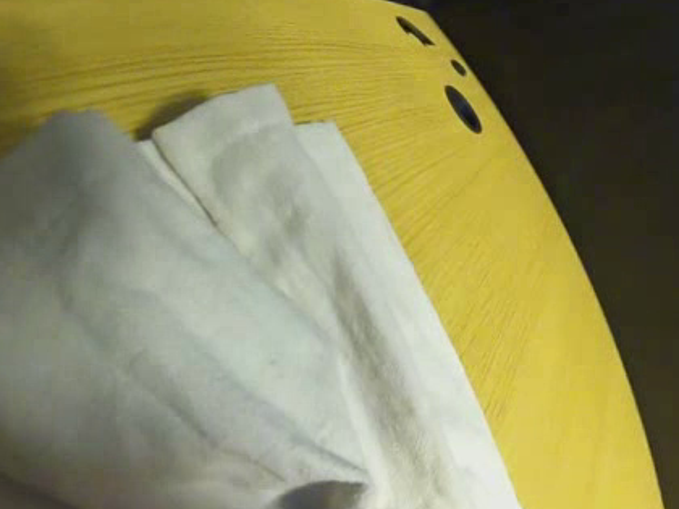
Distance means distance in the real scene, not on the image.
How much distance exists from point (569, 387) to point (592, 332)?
14.5cm

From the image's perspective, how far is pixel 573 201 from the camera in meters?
0.528

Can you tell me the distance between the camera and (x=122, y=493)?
0.099 meters

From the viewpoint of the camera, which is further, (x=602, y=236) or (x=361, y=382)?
(x=602, y=236)

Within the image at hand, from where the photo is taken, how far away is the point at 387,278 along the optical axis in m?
0.220

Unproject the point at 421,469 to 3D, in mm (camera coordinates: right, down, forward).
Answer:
(31, 89, 174)

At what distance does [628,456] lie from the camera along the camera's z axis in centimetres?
49.1

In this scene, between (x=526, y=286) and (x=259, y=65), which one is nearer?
(x=259, y=65)

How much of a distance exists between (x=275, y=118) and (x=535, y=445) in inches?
10.70

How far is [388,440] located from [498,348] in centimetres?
15.6

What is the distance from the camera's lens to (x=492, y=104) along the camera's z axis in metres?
0.535

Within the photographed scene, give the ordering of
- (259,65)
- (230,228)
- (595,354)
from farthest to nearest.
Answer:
(595,354), (259,65), (230,228)

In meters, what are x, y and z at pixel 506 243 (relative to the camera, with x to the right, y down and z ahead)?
(0.129, -0.013, 0.386)

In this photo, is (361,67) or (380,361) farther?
(361,67)

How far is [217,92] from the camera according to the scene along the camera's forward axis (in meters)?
0.200

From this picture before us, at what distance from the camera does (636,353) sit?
0.557m

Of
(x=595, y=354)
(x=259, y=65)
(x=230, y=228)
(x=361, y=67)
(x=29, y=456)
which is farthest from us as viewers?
(x=595, y=354)

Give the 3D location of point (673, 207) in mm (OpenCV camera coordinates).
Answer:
(338, -69, 449)

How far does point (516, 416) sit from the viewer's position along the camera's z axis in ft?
0.953

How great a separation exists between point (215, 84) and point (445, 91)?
0.923 ft

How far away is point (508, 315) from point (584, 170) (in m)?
0.265

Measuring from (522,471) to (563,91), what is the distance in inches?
15.84

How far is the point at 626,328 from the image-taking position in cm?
55.4
